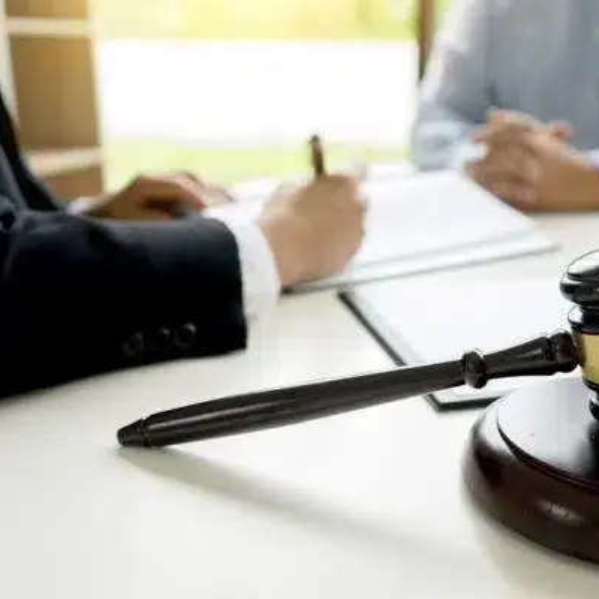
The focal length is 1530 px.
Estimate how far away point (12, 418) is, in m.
0.637
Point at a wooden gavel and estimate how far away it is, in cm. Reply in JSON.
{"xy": [590, 343], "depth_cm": 51.5}
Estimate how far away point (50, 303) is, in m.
0.674
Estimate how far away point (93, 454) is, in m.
0.593
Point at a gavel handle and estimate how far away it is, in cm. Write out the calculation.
Location: (348, 394)
Edges: (119, 439), (572, 349)
Span in the image = √((572 − 119)² + (439 − 349)²) = 462 px
Actual span ≈ 16.9 cm
Depth = focal length × actual span ÷ span in the image = 1530 × 16.9 ÷ 462 = 56.0 cm
